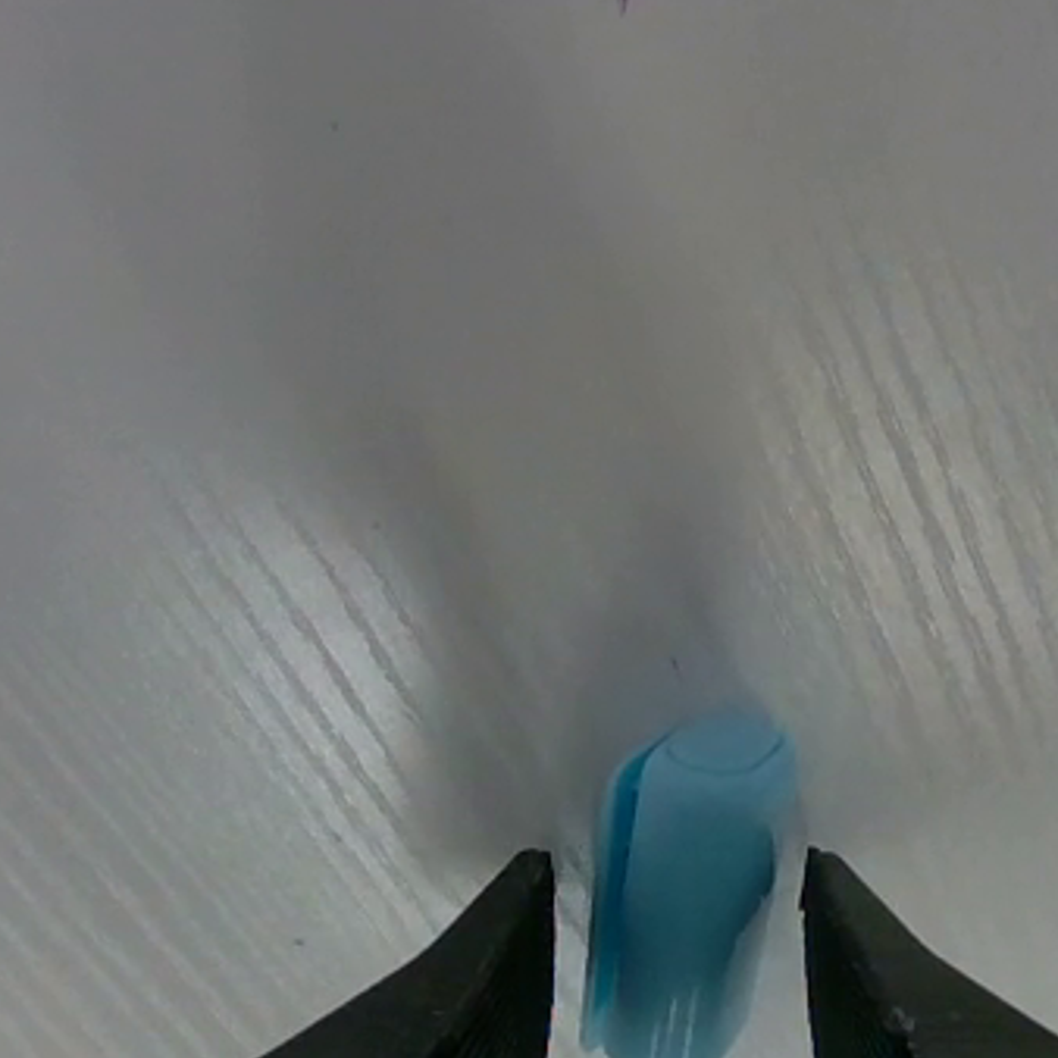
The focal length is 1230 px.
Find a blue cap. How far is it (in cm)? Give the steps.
Pixel: (690, 824)
Edge pixels: (597, 873), (765, 911)
Size in pixels = sqrt((765 - 597)^2 + (911 - 873)^2) = 172 px
Real size: about 2.1 cm
Depth = focal length * real size / size in pixels = 1230 * 2.1 / 172 = 15.0 cm
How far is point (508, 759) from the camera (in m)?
0.149
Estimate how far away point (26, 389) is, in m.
0.128
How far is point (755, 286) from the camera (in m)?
0.130
